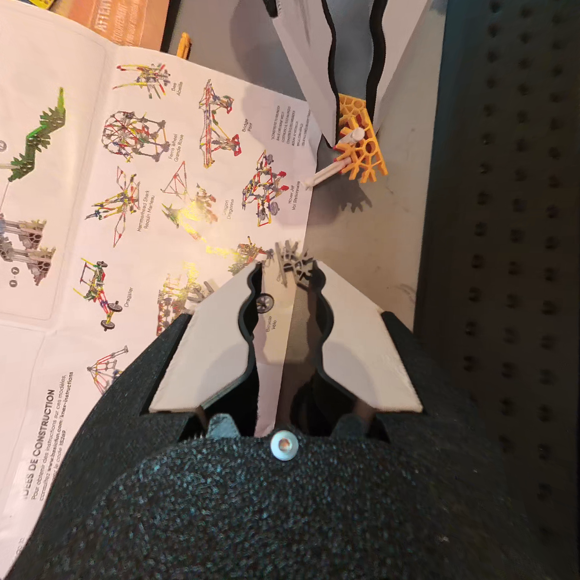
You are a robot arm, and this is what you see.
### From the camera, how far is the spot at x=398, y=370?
2.8 inches.

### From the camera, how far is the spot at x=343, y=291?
4.2 inches.

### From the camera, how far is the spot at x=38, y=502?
5.5 inches.

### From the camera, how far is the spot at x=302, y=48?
4.5 inches.

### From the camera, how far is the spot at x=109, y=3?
6.4 inches.

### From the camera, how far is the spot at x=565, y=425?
5.7 inches.

